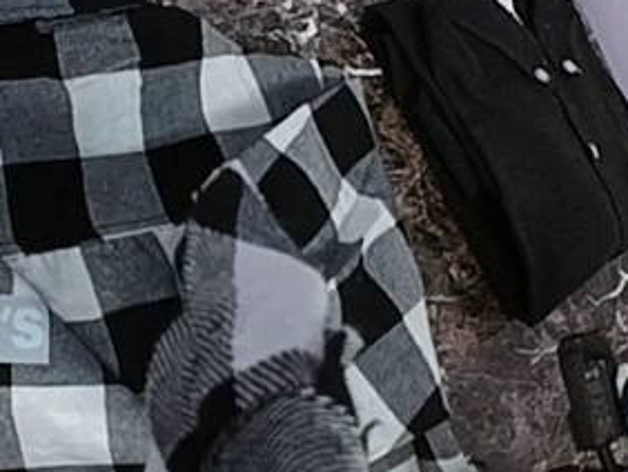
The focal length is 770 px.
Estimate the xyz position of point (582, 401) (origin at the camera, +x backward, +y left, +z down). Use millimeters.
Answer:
(-328, -122, 76)

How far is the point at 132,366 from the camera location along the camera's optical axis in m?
0.310

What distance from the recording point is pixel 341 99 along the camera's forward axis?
39.8 cm

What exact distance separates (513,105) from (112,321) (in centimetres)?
30.6

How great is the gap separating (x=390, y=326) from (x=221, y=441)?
1.029 feet

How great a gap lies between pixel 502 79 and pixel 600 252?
139 millimetres

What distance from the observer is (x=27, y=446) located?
277 mm

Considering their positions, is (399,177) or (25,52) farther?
(399,177)

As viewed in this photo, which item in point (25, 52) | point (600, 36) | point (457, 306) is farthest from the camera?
point (600, 36)

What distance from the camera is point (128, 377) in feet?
1.012

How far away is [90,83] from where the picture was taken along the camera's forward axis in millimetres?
332

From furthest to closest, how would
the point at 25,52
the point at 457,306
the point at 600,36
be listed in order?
the point at 600,36
the point at 457,306
the point at 25,52

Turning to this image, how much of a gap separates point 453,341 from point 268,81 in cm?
18.8

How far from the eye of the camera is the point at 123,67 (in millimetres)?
342

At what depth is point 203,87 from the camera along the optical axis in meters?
0.365

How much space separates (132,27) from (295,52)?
4.88 inches

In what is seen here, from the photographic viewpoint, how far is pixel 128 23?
0.349m

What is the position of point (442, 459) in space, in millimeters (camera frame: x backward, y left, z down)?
(-387, -68, 117)

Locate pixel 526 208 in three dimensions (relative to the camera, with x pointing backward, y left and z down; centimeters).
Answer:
(-46.7, -13.3, -1.6)

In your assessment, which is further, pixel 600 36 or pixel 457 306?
pixel 600 36

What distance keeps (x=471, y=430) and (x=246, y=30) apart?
10.57 inches

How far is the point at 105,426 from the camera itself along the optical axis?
0.299 m
